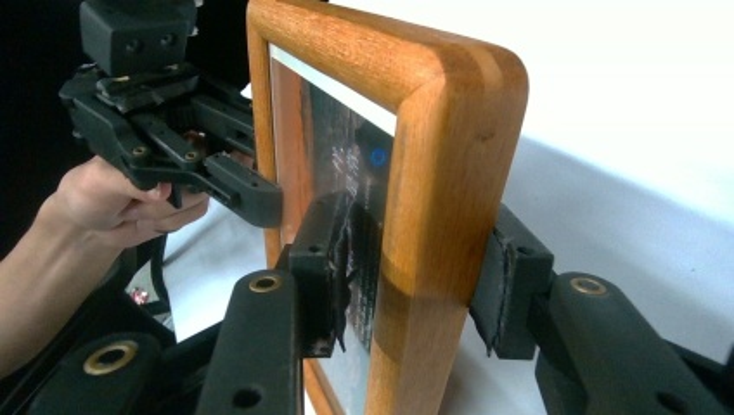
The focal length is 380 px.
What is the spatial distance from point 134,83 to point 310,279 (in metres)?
0.190

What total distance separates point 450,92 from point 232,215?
0.312 m

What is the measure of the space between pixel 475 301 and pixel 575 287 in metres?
0.023

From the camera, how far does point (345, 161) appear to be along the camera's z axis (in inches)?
3.80

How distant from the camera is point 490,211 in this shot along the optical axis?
7.7 centimetres

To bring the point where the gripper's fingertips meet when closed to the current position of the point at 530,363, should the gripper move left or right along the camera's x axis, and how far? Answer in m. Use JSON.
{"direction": "right", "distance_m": 0.059}

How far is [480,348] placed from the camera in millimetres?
168

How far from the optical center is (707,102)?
0.551 ft

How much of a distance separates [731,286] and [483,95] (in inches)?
5.45

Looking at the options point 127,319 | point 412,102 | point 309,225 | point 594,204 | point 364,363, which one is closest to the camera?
point 412,102

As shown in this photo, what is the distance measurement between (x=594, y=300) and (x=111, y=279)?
420mm

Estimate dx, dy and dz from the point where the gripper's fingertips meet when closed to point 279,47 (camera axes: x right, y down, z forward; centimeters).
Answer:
(-4.0, -6.3, 2.1)

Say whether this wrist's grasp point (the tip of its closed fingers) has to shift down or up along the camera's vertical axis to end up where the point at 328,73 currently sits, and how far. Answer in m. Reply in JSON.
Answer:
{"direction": "up", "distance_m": 0.039}

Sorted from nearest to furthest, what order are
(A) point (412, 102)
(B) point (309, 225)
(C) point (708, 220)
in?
(A) point (412, 102) < (B) point (309, 225) < (C) point (708, 220)

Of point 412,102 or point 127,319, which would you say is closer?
point 412,102

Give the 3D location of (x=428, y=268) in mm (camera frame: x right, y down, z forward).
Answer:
(13, 12, 76)

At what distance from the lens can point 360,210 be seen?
0.305 ft

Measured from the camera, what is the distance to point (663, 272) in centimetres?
14.5

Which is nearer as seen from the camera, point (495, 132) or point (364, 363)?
point (495, 132)

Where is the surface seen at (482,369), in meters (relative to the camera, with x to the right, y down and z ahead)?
(0.050, 0.071, 0.163)

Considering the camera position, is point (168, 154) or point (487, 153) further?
point (168, 154)

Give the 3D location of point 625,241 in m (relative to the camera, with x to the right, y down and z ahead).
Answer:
(0.109, 0.014, 0.158)

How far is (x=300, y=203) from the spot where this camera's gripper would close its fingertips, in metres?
0.066

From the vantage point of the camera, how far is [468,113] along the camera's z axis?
0.063 m

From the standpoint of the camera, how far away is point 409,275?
7.6 centimetres

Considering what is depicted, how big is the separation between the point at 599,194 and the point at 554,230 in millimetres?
26

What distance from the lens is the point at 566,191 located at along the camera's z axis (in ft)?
0.601
